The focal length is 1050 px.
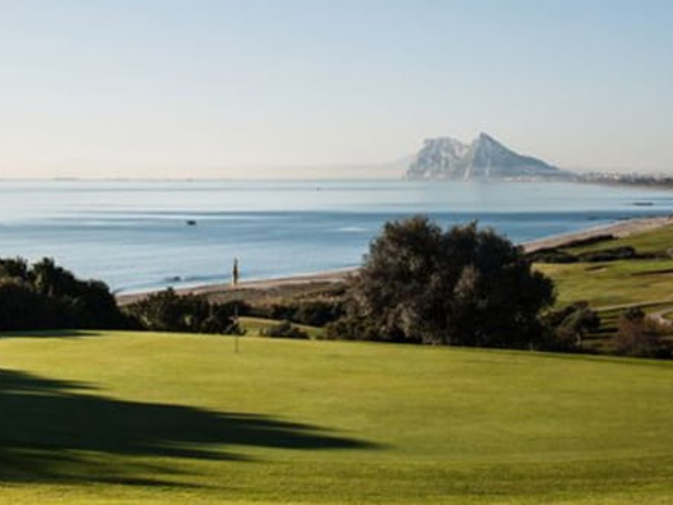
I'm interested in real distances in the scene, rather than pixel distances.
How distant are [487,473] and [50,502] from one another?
18.2 feet

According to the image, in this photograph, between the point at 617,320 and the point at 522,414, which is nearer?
the point at 522,414

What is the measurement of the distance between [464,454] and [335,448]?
5.98 feet

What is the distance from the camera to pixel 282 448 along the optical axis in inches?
589

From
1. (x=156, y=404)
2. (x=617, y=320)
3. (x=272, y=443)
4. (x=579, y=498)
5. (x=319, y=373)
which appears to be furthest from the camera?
(x=617, y=320)

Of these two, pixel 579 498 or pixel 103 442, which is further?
pixel 103 442

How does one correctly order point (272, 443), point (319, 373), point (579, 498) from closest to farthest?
1. point (579, 498)
2. point (272, 443)
3. point (319, 373)

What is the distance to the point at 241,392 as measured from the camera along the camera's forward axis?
1977 cm

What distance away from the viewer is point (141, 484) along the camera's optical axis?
42.9ft

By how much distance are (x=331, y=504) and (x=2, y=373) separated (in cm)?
1242

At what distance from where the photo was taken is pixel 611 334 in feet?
185

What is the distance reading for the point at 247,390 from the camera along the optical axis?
19909 mm

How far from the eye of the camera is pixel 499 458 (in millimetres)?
14420

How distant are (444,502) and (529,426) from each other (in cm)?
445

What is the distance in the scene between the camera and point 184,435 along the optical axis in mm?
15866

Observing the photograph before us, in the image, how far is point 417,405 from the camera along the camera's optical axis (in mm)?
18295

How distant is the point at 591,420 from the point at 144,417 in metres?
7.28

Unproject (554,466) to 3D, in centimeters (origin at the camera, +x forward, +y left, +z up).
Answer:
(1409, -291, -286)

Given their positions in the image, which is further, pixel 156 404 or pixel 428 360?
pixel 428 360

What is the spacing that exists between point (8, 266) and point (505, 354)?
47.1 metres

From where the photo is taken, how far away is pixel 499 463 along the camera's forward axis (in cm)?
1418

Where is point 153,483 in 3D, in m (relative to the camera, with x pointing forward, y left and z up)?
(13.14, 2.29, -2.89)

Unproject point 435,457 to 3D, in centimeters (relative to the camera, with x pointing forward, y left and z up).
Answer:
(1453, -137, -283)
